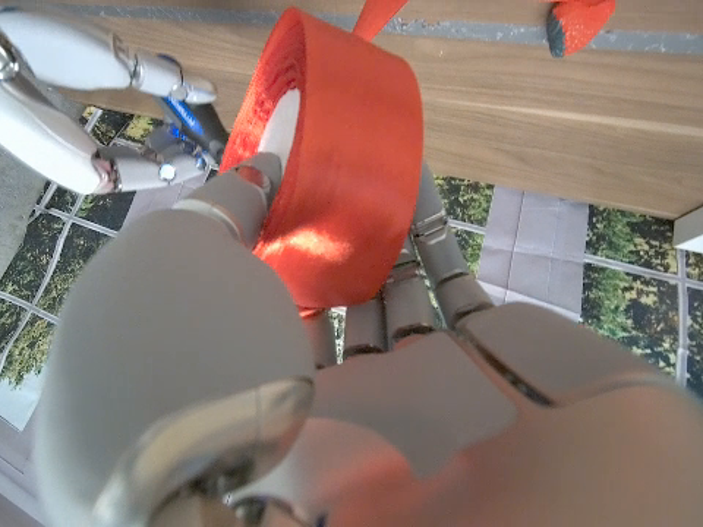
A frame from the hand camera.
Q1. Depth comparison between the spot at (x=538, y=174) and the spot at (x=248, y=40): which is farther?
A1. Farther: the spot at (x=538, y=174)

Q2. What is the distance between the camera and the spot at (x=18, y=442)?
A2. I'd say 21.1 inches.

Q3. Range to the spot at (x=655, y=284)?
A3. Roughly 22.1 inches.

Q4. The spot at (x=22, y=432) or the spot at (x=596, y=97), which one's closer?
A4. The nearer one is the spot at (x=596, y=97).

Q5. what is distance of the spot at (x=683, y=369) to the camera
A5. About 20.3 inches from the camera.

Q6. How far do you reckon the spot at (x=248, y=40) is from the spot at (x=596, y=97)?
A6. Somewhere around 17.9 inches.

